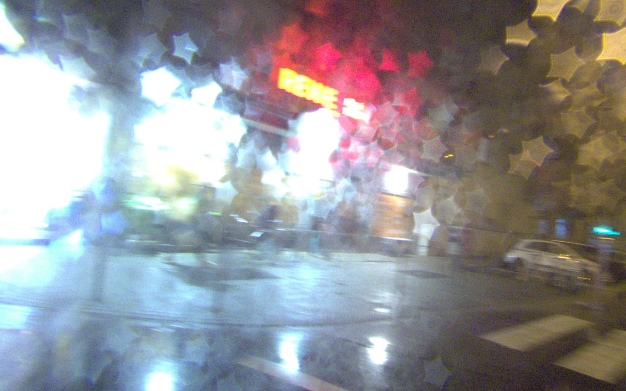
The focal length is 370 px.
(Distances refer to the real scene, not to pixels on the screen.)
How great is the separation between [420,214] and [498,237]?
9248 millimetres

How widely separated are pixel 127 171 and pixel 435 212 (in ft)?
45.2

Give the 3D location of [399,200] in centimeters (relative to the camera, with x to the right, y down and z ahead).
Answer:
(367, 19, 1571)

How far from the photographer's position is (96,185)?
27.7 feet

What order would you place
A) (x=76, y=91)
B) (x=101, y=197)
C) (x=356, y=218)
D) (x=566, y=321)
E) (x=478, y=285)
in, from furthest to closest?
(x=356, y=218) > (x=478, y=285) > (x=76, y=91) > (x=101, y=197) > (x=566, y=321)

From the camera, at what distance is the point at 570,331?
655 centimetres

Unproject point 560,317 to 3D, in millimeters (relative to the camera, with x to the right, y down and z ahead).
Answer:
(5273, 2498, 7717)

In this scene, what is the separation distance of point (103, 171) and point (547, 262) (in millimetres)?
17181

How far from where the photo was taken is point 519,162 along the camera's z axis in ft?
79.8

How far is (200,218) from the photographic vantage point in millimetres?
7677

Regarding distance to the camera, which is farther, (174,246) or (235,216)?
(235,216)

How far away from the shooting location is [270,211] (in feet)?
32.3

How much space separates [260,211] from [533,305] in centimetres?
756

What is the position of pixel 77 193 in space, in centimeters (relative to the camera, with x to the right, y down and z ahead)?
(-548, -3, 881)

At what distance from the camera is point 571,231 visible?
109ft

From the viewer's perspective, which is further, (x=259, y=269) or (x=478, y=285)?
(x=478, y=285)

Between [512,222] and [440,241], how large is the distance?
899cm

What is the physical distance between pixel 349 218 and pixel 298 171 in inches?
115

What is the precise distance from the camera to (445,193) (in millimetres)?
18459

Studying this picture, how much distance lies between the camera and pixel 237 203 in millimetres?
10647

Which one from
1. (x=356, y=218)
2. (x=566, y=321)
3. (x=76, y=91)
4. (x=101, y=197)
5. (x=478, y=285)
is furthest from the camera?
(x=356, y=218)

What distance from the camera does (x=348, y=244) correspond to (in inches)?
544

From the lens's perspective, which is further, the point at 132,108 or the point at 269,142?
the point at 269,142
